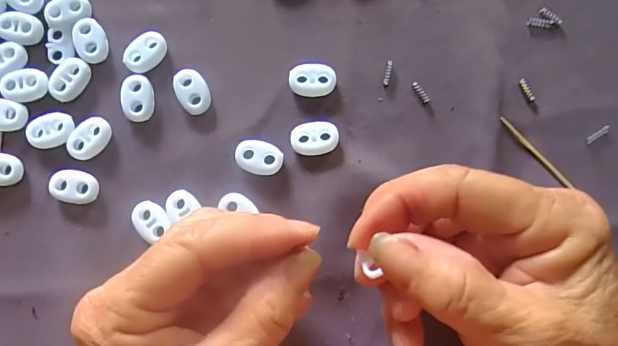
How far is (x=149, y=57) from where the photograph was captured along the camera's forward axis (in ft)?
0.71

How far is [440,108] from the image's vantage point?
21.8 cm

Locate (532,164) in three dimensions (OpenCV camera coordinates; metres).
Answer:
(0.105, -0.004, 0.212)

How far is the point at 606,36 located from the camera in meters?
0.22

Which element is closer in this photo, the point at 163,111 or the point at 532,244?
the point at 532,244

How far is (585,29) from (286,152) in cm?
15.8

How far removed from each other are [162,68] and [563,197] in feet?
0.60

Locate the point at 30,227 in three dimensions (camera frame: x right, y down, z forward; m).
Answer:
(-0.135, 0.027, 0.209)

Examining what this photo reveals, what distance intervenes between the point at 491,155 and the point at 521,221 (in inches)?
2.82

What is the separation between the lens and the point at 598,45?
22.0cm

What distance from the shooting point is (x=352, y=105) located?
0.22 meters

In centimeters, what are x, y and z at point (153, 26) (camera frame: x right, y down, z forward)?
(-7.8, -7.4, 22.2)

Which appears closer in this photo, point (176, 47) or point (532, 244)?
point (532, 244)

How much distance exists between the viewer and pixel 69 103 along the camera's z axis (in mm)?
217

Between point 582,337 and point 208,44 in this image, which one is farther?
point 208,44

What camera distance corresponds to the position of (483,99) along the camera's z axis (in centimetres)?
21.7

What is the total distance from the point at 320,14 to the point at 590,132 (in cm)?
14.2

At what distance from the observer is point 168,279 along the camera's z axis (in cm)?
14.6

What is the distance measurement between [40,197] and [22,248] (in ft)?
0.09

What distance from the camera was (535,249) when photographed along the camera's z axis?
14.8cm

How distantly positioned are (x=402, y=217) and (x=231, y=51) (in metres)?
0.12
